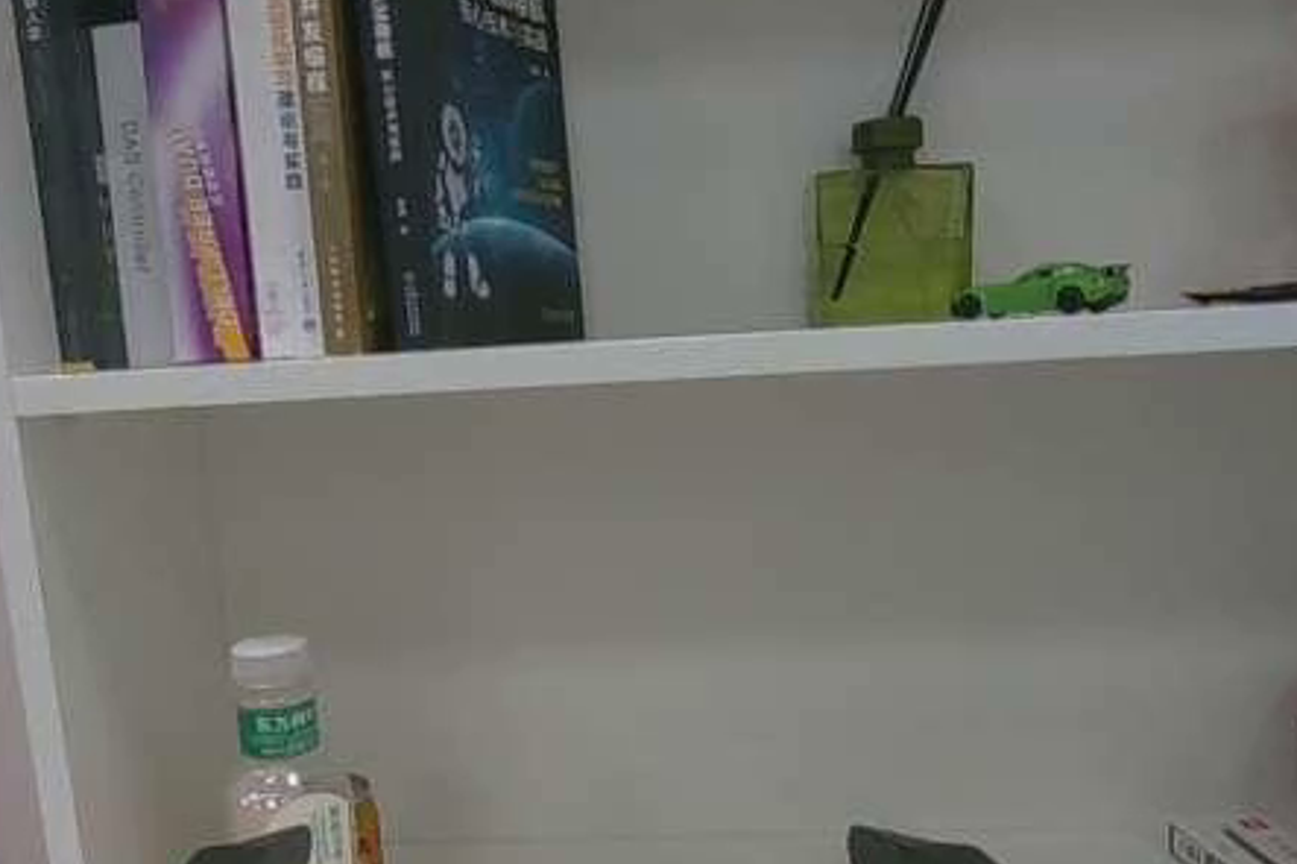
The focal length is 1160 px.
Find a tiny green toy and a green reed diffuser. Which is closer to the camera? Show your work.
Tiny green toy: at (1043, 291), depth ~ 48.7 cm
Green reed diffuser: at (891, 221), depth ~ 64.0 cm
Depths: 48.7 < 64.0
Answer: tiny green toy
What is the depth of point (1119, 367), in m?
0.606
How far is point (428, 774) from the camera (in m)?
0.769
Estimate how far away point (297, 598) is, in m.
0.750
